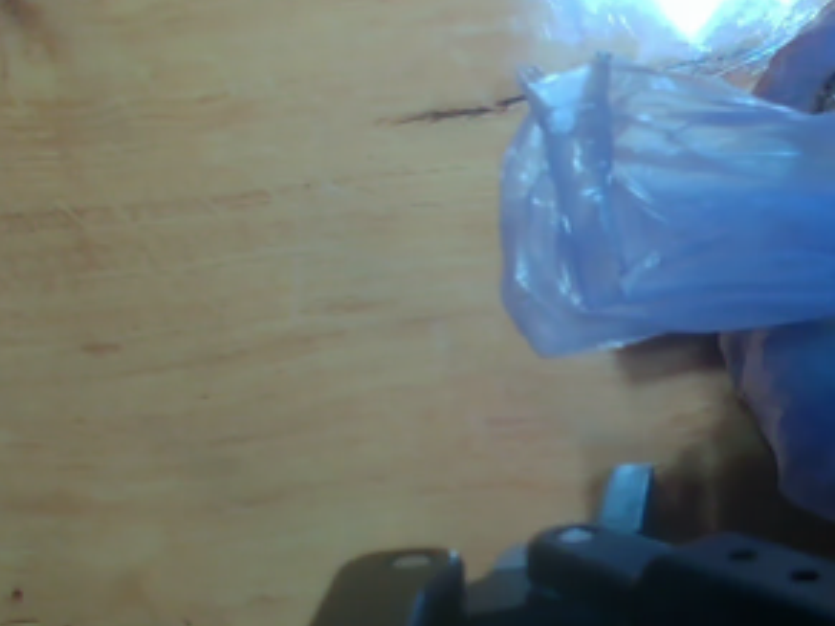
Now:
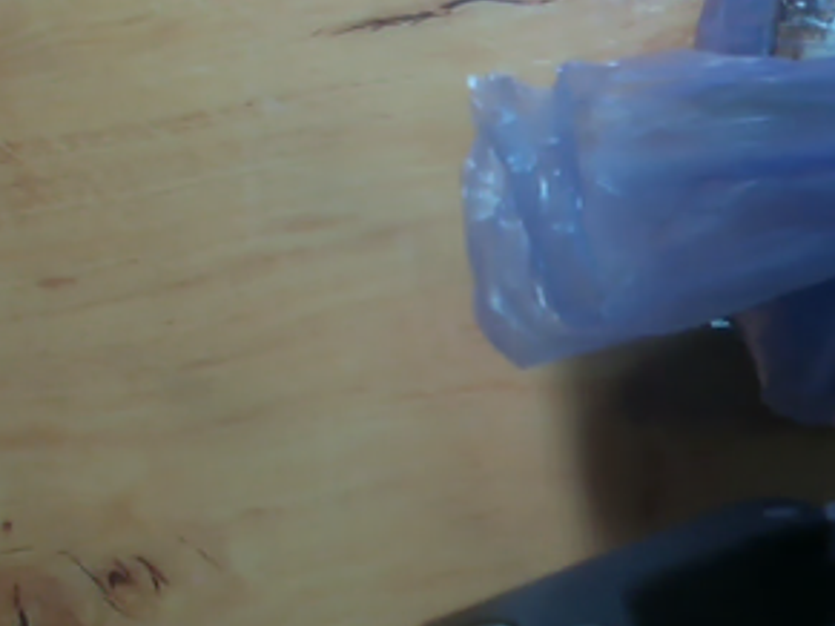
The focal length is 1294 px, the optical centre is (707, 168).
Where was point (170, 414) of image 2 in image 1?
[193, 490]
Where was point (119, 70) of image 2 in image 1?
[188, 145]
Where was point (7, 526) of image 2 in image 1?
[17, 595]
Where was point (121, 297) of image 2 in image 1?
[161, 367]
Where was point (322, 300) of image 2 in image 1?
[355, 383]
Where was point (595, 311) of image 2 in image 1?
[616, 292]
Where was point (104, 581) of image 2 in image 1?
out of view
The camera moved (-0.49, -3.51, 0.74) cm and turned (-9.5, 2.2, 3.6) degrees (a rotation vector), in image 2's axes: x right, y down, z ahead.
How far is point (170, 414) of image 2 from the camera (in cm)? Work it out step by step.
Match in image 1: (193, 490)
Lens distortion: small
Corrected for the turn = (193, 490) rotated by (9.5, -2.2, -3.6) degrees = (165, 305)
Parallax in y = 305 − 414 = -109 px
Pixels from centre = 305 − 168 = 137 px
Depth = (focal length × move down − pixels from centre × move ahead) / parallax = (1294 × (-3.51) − 137 × 0.74) / (-109) = (-4541.94 − 101.38) / (-109) = -4643.32 / (-109) = 42.6 cm
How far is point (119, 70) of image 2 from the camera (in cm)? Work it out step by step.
Match in image 1: (188, 145)
Lens distortion: small
Corrected for the turn = (188, 145) rotated by (9.5, -2.2, -3.6) degrees = (114, -39)
Parallax in y = -39 − 70 = -109 px
Pixels from centre = -39 − 168 = -207 px
Depth = (focal length × move down − pixels from centre × move ahead) / parallax = (1294 × (-3.51) − (-207) × 0.74) / (-109) = (-4541.94 − (-153.18)) / (-109) = -4388.76 / (-109) = 40.3 cm
